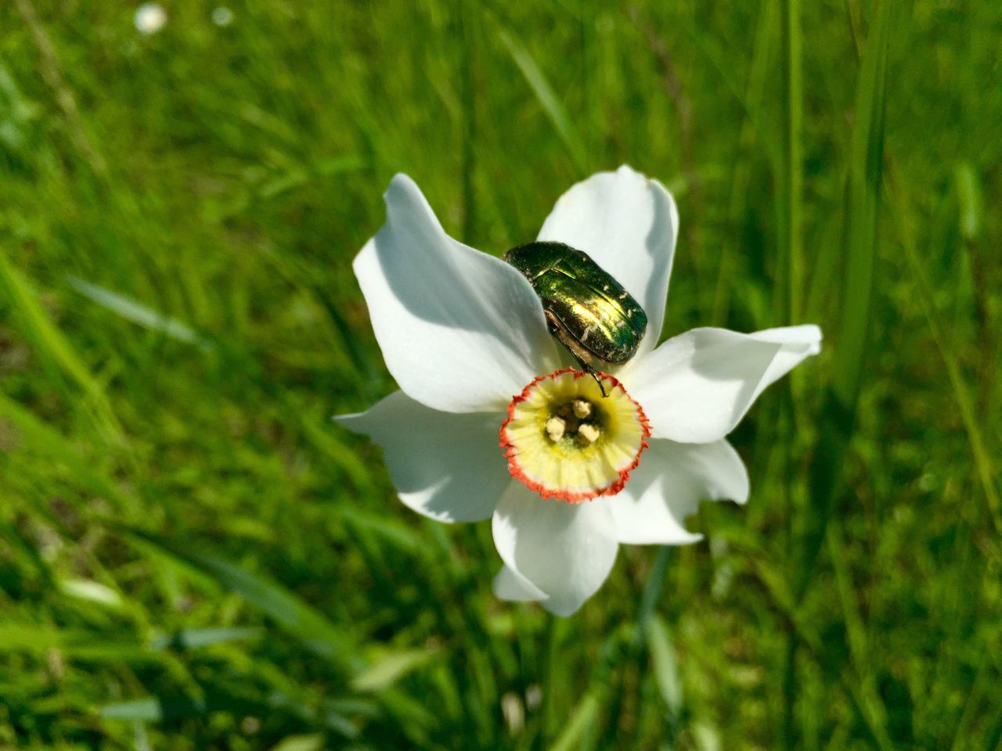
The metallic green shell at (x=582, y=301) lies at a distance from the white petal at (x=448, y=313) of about 1.5 cm.
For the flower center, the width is 1.5 cm.
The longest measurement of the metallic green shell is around 1.5 cm.
